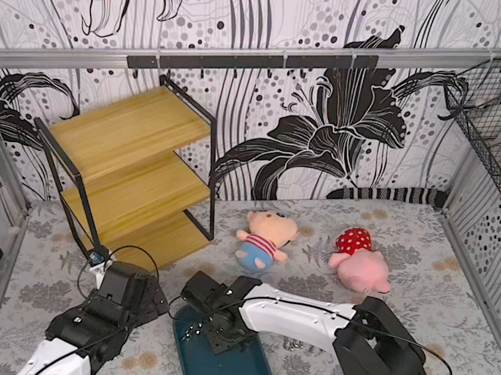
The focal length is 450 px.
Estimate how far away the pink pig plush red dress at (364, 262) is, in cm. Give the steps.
Endpoints: (336, 235), (391, 290)
Real size ≈ 18.5 cm
Apparent size = sqrt((391 - 336)^2 + (290 - 235)^2) = 78 px
Depth = focal length * real size / apparent size = 450 * 18.5 / 78 = 106.7 cm
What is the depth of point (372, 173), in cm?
121.4
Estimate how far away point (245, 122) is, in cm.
109.4
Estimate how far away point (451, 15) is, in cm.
89.4
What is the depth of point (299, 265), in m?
1.098
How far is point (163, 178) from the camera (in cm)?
106.2
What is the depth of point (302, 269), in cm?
109.6
